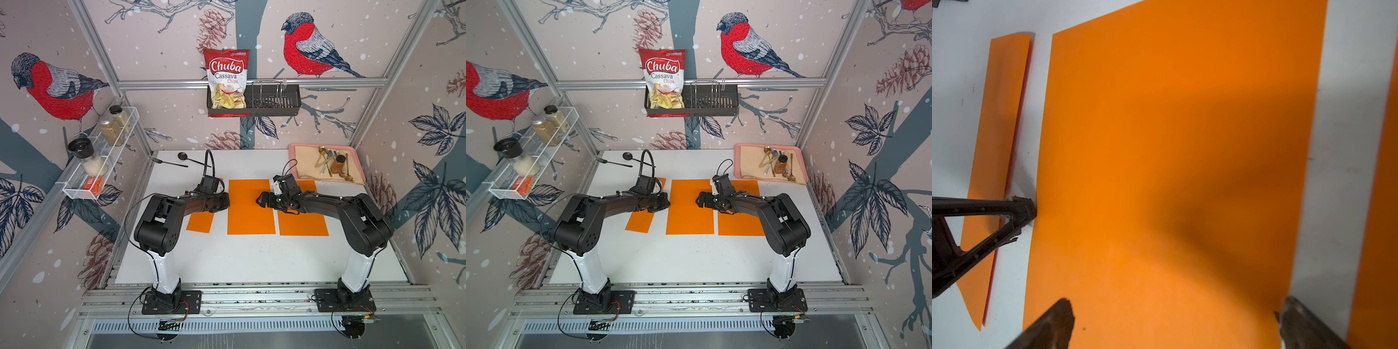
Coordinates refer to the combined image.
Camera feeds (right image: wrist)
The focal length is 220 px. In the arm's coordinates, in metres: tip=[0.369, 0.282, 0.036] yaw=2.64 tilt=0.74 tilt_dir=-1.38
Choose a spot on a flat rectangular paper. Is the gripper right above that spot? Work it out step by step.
Flat rectangular paper: at (1165, 158)
Spot straight below the gripper: (1200, 289)
Error right in the picture ≈ -0.020 m
Error up in the picture ≈ 0.066 m
Picture right, in the arm's axes = (cos(yaw), sin(yaw)) = (cos(2.64), sin(2.64)) = (-0.877, 0.481)
Picture up, in the arm's axes = (-sin(yaw), cos(yaw)) = (-0.481, -0.877)
Move = error right * picture right + error up * picture up = -0.020 * (-0.877, 0.481) + 0.066 * (-0.481, -0.877) = (-0.014, -0.068) m
Goal = tip + move = (0.369, 0.282) + (-0.014, -0.068) = (0.355, 0.214) m
Length of the move = sqrt((-0.014)^2 + (-0.068)^2) = 0.069 m
Lined up (within 0.02 m)? 0.069 >= 0.02, so no
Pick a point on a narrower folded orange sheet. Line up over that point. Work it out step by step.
Narrower folded orange sheet: at (1000, 124)
Spot straight below the gripper: (1200, 289)
Error right in the picture ≈ -0.234 m
Error up in the picture ≈ 0.120 m
Picture right, in the arm's axes = (cos(yaw), sin(yaw)) = (cos(2.64), sin(2.64)) = (-0.877, 0.481)
Picture up, in the arm's axes = (-sin(yaw), cos(yaw)) = (-0.481, -0.877)
Move = error right * picture right + error up * picture up = -0.234 * (-0.877, 0.481) + 0.120 * (-0.481, -0.877) = (0.147, -0.218) m
Goal = tip + move = (0.369, 0.282) + (0.147, -0.218) = (0.516, 0.064) m
Length of the move = sqrt(0.147^2 + (-0.218)^2) = 0.263 m
Already lined up (within 0.02 m)? 0.263 >= 0.02, so no
